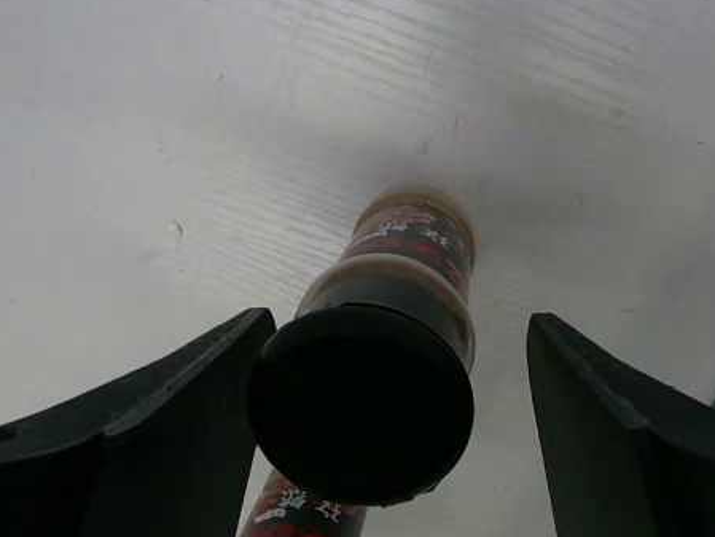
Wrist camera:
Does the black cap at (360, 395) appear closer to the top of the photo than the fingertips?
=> No.
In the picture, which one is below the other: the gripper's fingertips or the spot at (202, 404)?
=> In the picture, the spot at (202, 404) is below the gripper's fingertips.
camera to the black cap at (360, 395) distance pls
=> I'd say 4.2 inches.
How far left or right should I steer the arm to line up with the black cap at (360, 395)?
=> 0.2 inches left to line up with the black cap at (360, 395).
